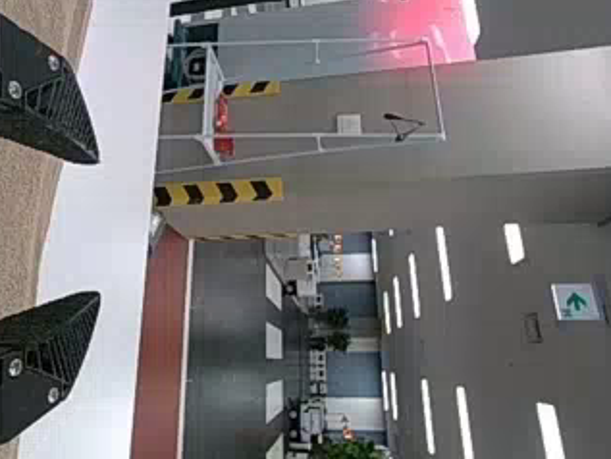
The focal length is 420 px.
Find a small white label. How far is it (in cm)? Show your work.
Pixel: (575, 303)
Edge pixels: (576, 284), (576, 319)
Size in the image = 319 - 284 = 35 px
Real size ≈ 21.5 cm
Depth = focal length * real size / size in the image = 420 * 21.5 / 35 = 258.0 cm
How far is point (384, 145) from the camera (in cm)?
205.0
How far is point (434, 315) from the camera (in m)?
6.977
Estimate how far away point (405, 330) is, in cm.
977.9
